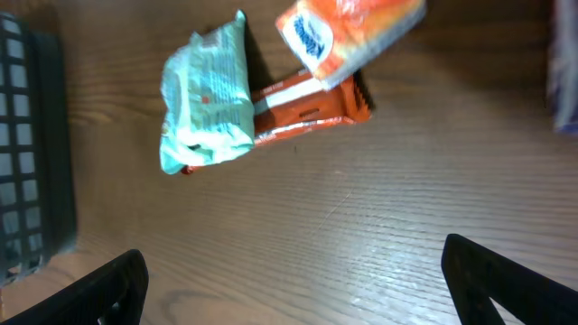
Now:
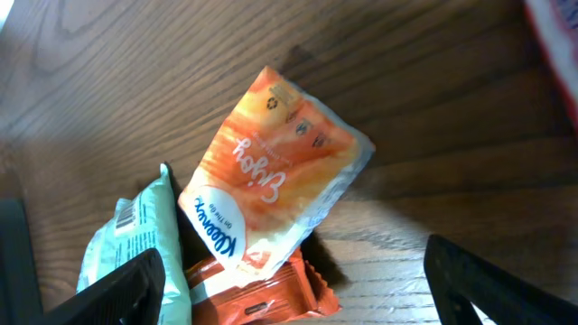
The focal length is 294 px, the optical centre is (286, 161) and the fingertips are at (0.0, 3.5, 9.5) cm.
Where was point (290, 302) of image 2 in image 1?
[336, 110]
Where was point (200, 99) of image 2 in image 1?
out of view
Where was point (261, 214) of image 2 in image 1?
[345, 32]
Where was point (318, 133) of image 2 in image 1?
out of view
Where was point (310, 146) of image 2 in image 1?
out of view
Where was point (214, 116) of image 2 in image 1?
out of view
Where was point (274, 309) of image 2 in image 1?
[322, 113]
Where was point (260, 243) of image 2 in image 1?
[340, 52]
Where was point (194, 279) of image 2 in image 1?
[257, 98]
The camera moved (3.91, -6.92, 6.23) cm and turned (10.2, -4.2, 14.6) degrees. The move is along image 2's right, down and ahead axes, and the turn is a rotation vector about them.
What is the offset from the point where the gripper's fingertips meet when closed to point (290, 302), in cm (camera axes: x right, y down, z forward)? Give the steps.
Match in image 1: (336, 110)
Lens distortion: small
With the camera's turn undone = (336, 110) rotated by (-10.2, 4.2, -14.6) degrees = (349, 148)
Parallax in y = 148 − 302 = -154 px
Pixels from centre = 148 − 161 = -13 px
Depth = (focal length × move down − pixels from centre × move ahead) ÷ parallax = (294 × (-6.92) − (-13) × 6.23) ÷ (-154) = (-2034.48 − (-80.99)) ÷ (-154) = -1953.49 ÷ (-154) = 12.7 cm
Right of the camera = (x − centre x) × depth ÷ focal length = (290 − 286) × 12.7 ÷ 294 = 0.2 cm
Down from the camera = (y − centre y) × depth ÷ focal length = (302 − 161) × 12.7 ÷ 294 = 6.1 cm
Offset = (right, down, depth) − fingertips = (0.2, 6.1, 12.7) − (0.0, 3.5, 9.5) = (0.2, 2.6, 3.2) cm
If I closed now, would that point be between the fingertips? no
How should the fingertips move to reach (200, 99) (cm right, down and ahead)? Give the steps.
Match in image 1: out of view, so can't triangulate
Depth by eye ≈ 17.4 cm
Right of the camera = (x − centre x) × depth ÷ focal length = (200 − 286) × 17.4 ÷ 294 = -5.1 cm
Down from the camera = (y − centre y) × depth ÷ focal length = (99 − 161) × 17.4 ÷ 294 = -3.7 cm
Offset = (right, down, depth) − fingertips = (-5.1, -3.7, 17.4) − (0.0, 3.5, 9.5) = (-5.1, -7.2, 7.9) cm
If I closed now, would that point be between the fingertips? no
